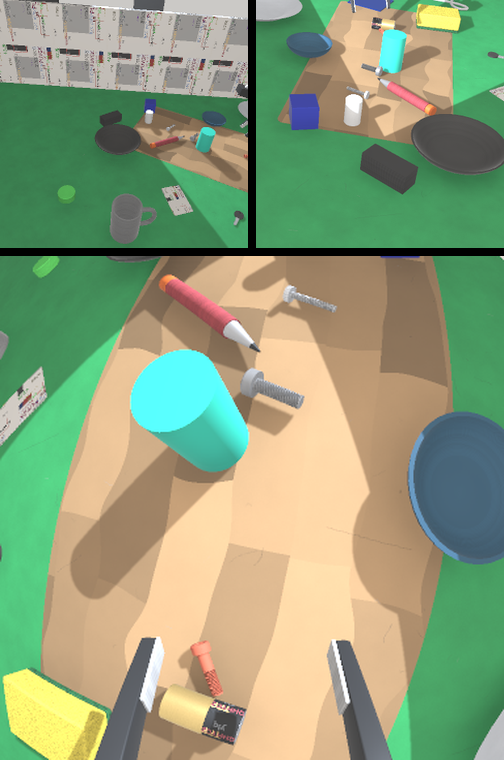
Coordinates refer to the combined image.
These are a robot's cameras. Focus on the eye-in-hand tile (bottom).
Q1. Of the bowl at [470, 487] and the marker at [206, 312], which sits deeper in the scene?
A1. The marker.

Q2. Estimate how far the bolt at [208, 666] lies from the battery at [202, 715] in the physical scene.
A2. 3.1 centimeters.

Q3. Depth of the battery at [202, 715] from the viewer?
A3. 15.2 centimeters.

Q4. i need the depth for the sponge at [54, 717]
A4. 15.6 centimeters.

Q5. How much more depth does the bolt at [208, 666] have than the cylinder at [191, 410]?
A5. 4.3 centimeters.

